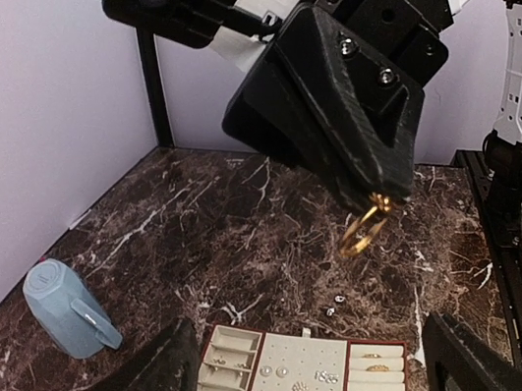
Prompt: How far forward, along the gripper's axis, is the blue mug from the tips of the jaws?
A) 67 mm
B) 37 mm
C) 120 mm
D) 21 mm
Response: C)

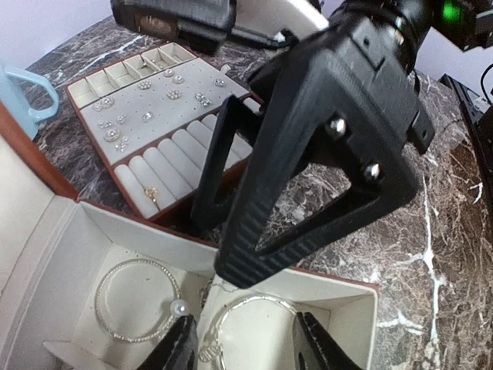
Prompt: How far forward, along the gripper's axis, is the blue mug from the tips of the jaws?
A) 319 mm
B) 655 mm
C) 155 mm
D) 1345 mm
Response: C)

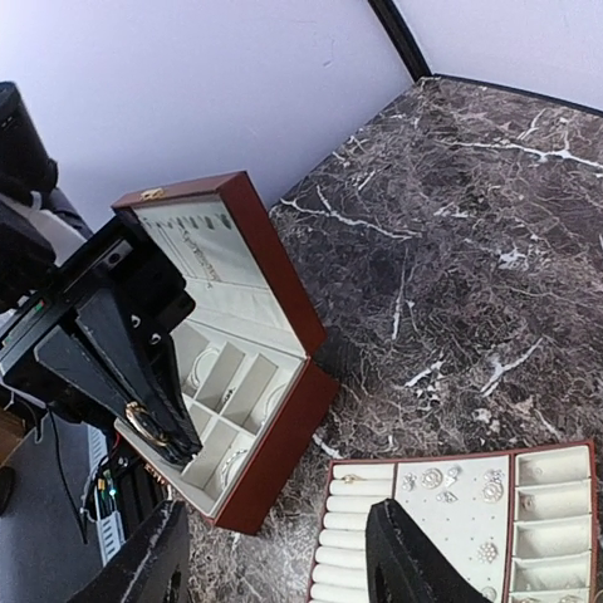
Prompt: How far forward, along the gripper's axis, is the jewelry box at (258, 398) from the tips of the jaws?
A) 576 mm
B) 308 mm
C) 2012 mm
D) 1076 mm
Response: B)

